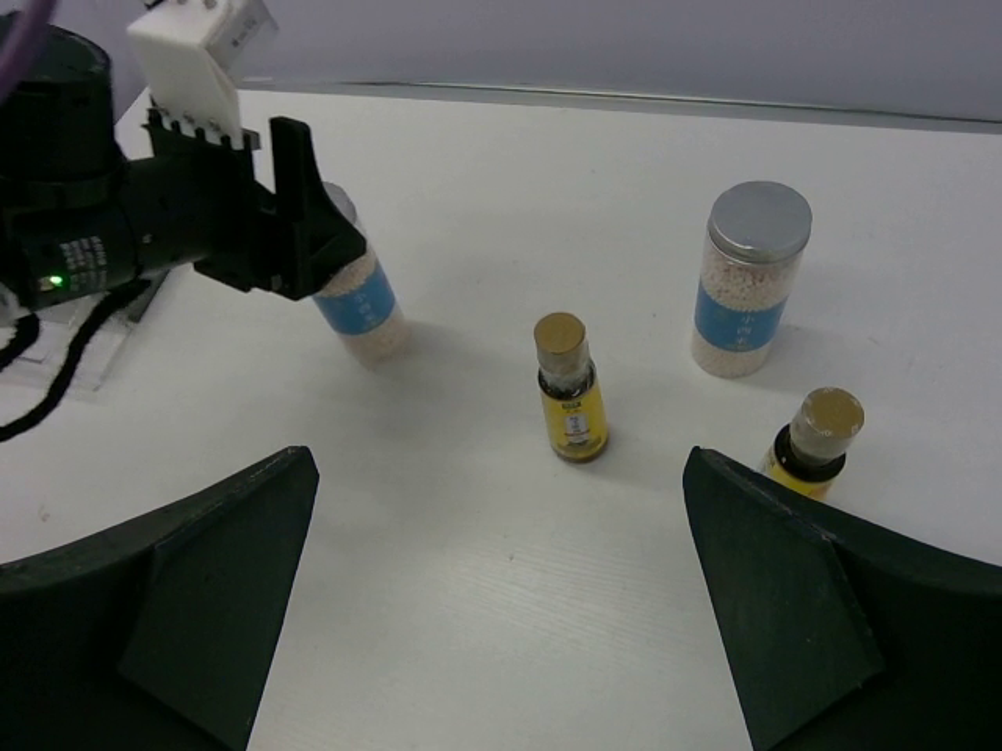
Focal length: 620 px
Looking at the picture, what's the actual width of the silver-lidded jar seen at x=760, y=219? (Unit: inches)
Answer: Something like 2.2 inches.
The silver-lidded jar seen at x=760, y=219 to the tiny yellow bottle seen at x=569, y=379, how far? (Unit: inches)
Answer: About 5.8 inches, straight-line.
